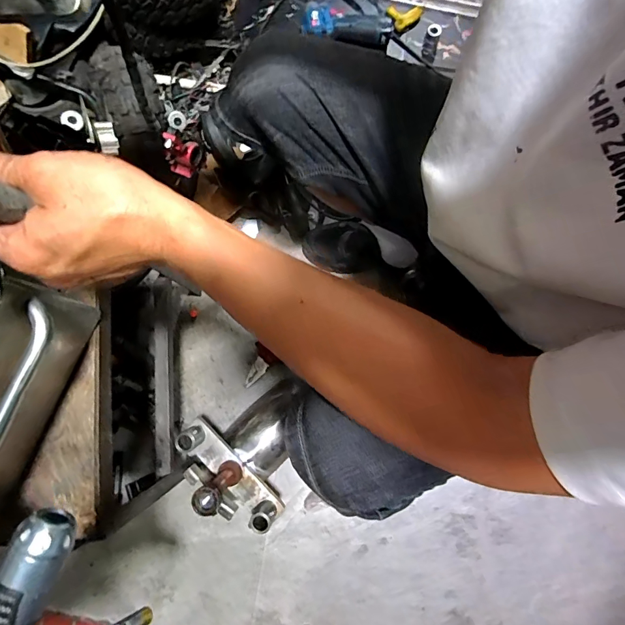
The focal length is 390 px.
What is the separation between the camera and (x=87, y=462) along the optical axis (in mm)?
428

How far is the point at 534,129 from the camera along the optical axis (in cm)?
28.0

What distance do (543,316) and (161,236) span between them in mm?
318

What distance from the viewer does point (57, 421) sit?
1.424 feet

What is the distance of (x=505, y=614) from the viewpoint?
2.350 feet

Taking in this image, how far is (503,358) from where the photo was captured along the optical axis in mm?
261

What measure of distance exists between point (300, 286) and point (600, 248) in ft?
0.59

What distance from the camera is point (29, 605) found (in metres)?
0.22

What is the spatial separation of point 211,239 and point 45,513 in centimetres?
19.3

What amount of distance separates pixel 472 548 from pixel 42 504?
70.9 cm

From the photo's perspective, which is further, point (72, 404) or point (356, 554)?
point (356, 554)

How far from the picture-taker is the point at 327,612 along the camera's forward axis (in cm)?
72.2

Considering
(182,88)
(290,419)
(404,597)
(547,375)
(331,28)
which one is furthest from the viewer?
(182,88)

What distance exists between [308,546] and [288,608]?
0.11 metres

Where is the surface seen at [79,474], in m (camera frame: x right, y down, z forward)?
(-0.252, 0.176, 0.426)

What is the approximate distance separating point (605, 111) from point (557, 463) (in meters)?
0.19

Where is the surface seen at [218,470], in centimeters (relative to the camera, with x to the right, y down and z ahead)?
(-16.1, 27.0, 67.1)

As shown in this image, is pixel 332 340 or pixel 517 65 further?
pixel 517 65

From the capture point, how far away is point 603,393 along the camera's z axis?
0.654 ft

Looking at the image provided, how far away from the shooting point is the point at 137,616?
0.43m

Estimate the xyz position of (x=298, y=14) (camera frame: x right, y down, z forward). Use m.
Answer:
(-0.031, -0.665, 0.878)

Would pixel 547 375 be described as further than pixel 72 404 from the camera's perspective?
No

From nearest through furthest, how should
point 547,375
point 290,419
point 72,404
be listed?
point 547,375 → point 290,419 → point 72,404
